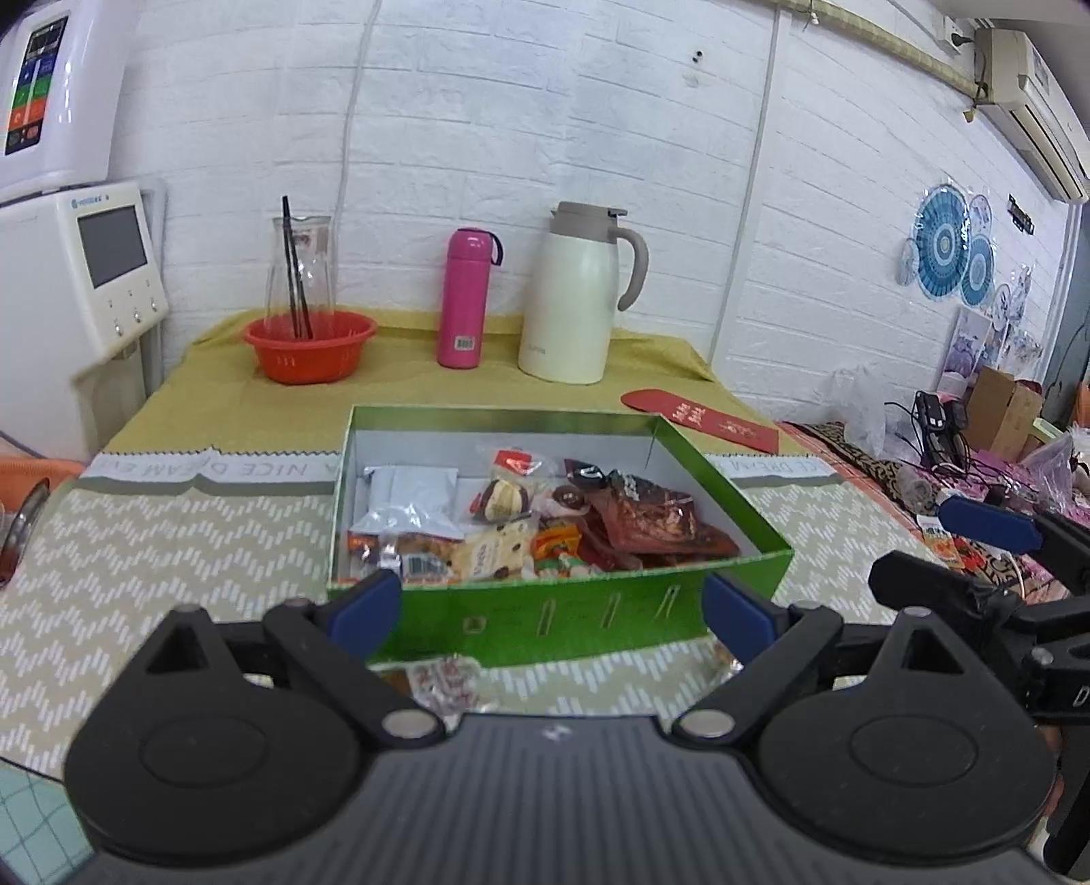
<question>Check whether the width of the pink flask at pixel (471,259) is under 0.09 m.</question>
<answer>yes</answer>
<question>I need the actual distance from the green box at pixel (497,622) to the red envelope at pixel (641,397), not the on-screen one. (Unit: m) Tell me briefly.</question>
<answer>Approximately 0.513 m.</answer>
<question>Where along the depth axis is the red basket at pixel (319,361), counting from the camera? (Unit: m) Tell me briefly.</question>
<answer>Its depth is about 0.558 m.</answer>
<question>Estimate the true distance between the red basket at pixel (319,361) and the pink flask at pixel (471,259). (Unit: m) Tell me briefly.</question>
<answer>0.246 m or so.</answer>
